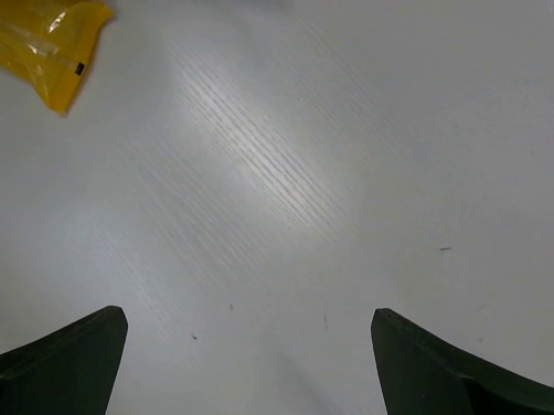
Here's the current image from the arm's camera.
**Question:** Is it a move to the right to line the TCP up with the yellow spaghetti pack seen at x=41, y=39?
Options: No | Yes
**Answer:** No

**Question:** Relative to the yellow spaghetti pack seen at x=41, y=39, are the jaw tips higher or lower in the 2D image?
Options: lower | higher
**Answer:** lower

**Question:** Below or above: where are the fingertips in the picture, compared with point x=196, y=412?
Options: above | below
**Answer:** above

